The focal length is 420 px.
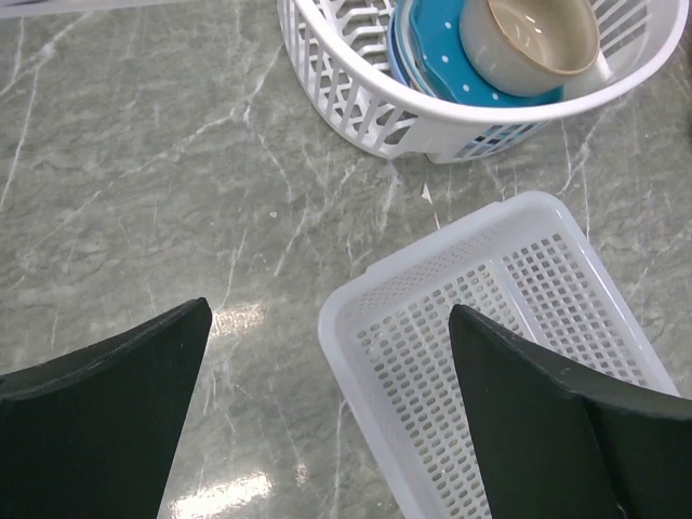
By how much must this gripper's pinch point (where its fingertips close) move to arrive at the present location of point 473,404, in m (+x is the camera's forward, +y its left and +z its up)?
(-0.023, -0.044, -0.025)

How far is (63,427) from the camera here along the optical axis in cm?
7.5

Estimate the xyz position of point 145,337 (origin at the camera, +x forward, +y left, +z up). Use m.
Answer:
(0.105, 0.050, -0.019)

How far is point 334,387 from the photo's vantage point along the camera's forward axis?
1.411 ft

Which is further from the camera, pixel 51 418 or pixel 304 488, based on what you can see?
pixel 304 488

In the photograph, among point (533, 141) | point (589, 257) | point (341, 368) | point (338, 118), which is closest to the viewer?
point (341, 368)

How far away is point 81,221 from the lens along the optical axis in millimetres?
418

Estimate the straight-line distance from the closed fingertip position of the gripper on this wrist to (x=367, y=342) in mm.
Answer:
307

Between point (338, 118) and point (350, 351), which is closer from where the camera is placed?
point (350, 351)

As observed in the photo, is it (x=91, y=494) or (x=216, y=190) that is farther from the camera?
(x=216, y=190)

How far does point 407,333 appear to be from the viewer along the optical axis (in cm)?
45.3

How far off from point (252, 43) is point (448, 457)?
20.03 inches

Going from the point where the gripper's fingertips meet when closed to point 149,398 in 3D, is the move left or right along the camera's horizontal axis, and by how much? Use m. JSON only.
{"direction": "left", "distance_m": 0.043}

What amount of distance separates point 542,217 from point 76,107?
1.600 feet

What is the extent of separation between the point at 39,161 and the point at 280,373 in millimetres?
324

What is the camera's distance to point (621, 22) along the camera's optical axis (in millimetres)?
462

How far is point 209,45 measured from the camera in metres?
0.480

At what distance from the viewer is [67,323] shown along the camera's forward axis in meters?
0.398

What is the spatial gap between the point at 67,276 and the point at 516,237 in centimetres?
45.1

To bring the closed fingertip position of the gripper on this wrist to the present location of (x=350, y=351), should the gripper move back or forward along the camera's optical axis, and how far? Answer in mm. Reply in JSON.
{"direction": "forward", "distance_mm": 291}

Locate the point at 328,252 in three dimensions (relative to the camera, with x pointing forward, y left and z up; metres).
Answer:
(0.456, 0.018, 0.011)

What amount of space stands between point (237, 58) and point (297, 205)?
18.8cm

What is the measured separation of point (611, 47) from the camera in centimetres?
46.8

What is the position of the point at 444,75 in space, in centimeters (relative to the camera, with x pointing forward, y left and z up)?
(42.7, -10.2, 19.0)

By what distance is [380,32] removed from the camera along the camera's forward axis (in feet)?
1.540

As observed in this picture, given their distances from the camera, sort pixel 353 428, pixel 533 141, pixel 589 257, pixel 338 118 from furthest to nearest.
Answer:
pixel 533 141 > pixel 338 118 > pixel 353 428 > pixel 589 257

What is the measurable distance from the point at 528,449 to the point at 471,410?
39mm
